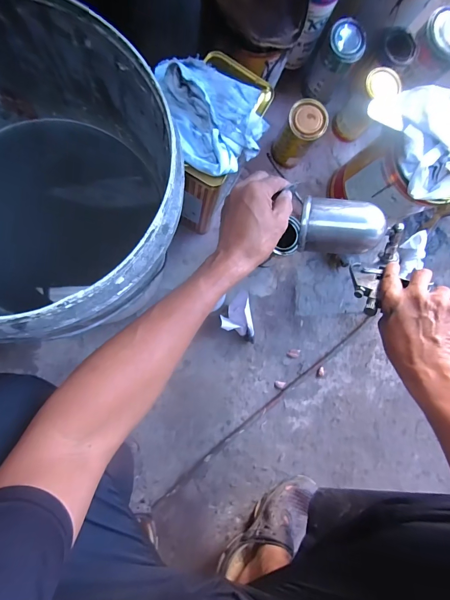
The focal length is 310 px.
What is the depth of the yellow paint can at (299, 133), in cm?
62.9
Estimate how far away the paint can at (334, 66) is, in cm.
62.9
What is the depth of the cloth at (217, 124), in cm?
40.6
